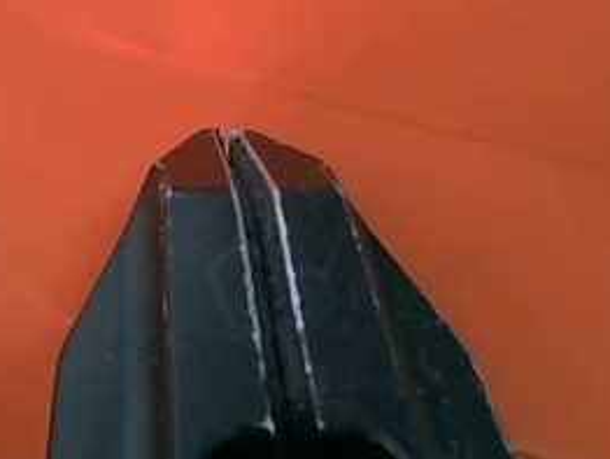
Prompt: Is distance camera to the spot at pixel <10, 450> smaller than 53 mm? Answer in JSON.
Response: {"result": false}

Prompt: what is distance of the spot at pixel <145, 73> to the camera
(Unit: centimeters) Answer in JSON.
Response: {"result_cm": 11.0}

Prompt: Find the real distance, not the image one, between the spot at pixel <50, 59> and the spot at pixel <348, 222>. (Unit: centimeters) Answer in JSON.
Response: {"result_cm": 5.2}

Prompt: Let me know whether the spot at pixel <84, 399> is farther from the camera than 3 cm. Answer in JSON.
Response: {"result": true}

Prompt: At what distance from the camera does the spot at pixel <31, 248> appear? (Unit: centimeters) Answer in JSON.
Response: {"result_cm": 9.4}

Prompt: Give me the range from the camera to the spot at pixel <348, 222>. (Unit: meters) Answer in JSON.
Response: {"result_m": 0.075}

